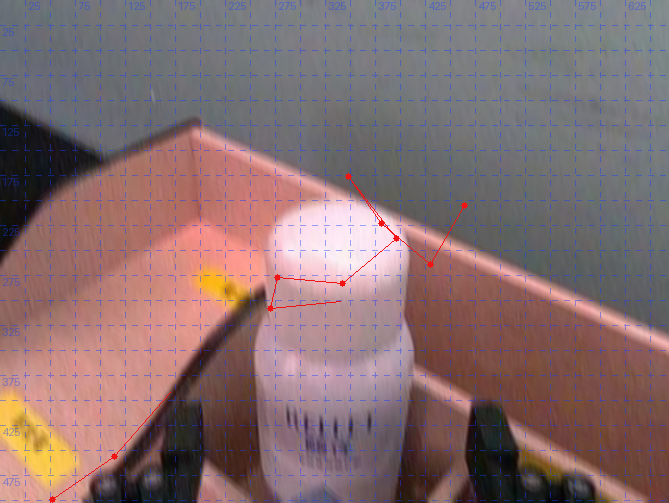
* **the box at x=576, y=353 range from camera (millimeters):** 231
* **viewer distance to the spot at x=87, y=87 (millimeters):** 540
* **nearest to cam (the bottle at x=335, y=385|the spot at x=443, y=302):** bottle at x=335, y=385
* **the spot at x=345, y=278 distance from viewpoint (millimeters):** 149
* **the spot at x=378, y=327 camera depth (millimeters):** 158
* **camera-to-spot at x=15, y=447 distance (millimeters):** 234
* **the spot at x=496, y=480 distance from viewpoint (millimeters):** 147
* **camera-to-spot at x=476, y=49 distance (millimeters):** 306
